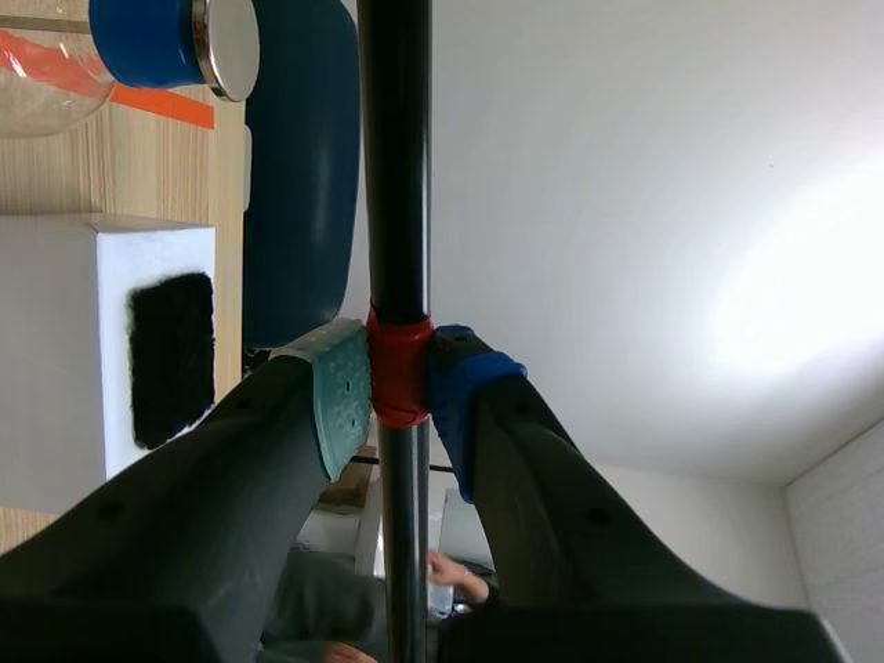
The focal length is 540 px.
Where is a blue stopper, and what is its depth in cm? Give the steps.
Location: (142, 37)
Edge pixels: (95, 44), (192, 44)
Size in pixels = 192 − 95 = 97 px
Physical size ≈ 3.4 cm
Distance = focal length × physical size ÷ size in pixels = 540 × 3.4 ÷ 97 = 18.9 cm
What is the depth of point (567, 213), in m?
1.513
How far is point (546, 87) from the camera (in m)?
1.250
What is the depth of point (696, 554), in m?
2.463
